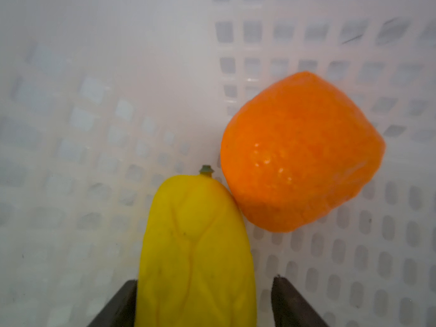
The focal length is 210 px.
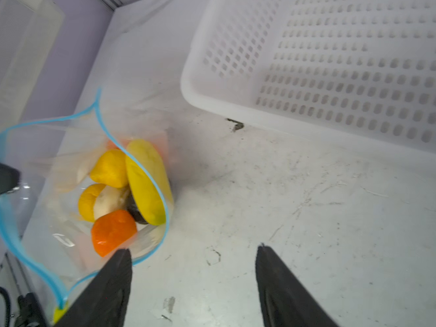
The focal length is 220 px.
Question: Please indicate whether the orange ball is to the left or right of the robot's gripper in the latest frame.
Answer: left

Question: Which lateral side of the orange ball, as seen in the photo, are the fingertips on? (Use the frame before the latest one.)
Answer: left

